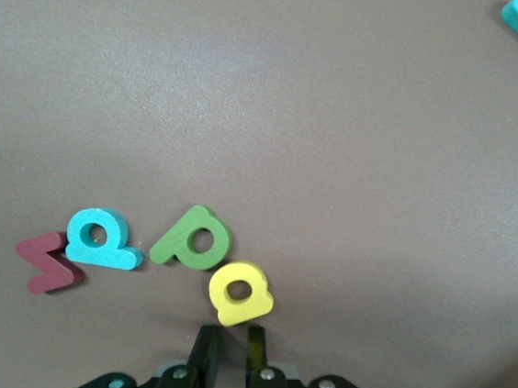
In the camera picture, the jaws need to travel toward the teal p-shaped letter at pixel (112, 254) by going up.
